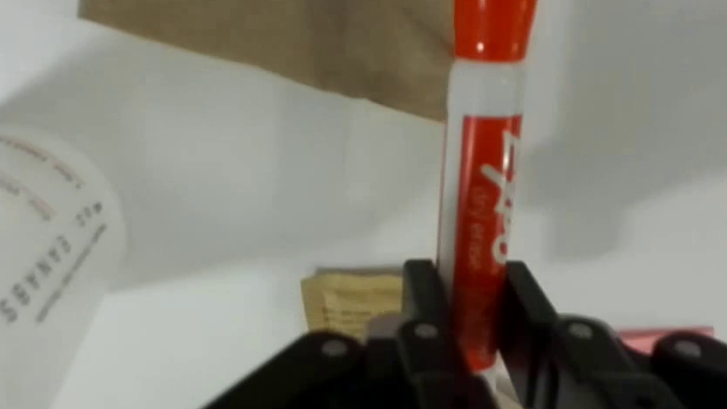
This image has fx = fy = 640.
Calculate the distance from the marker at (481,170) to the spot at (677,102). ~9.2 centimeters
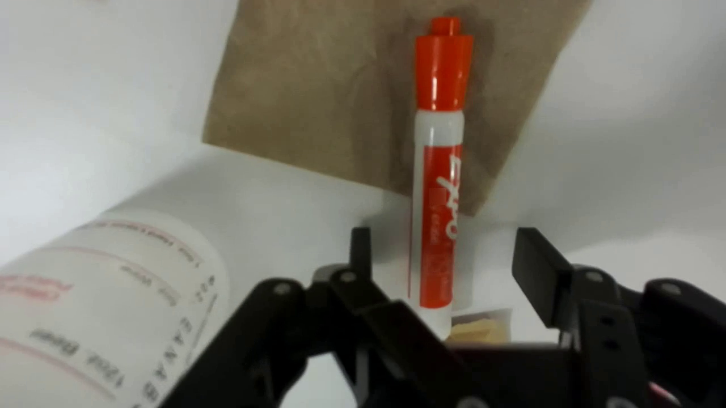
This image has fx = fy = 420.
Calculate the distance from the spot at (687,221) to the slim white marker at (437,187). ~11.2 centimeters
